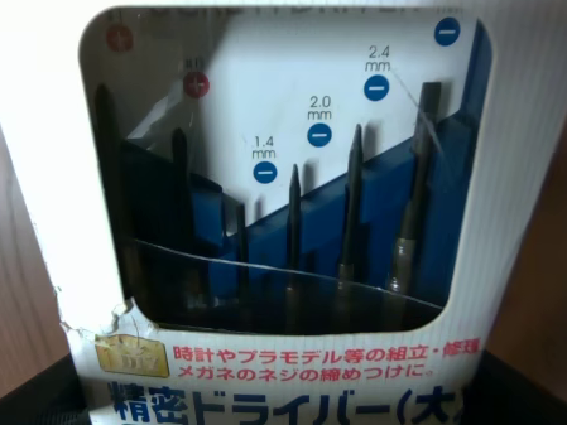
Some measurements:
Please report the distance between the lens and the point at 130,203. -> About 0.069 meters.
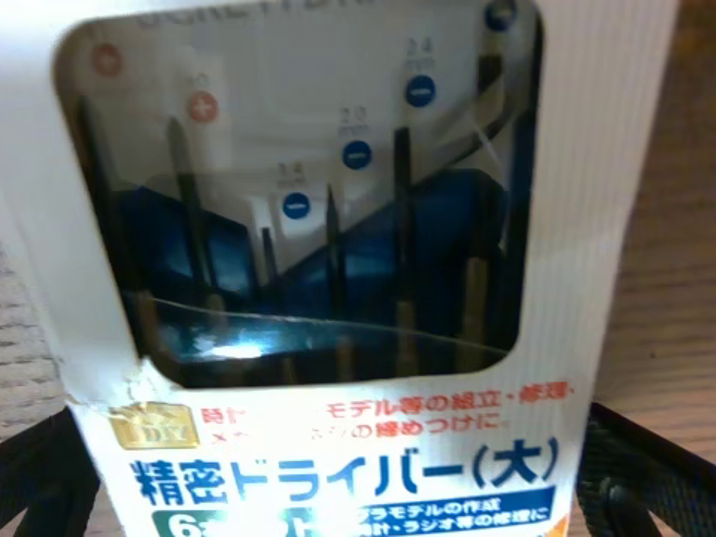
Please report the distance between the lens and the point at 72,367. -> About 0.062 meters.
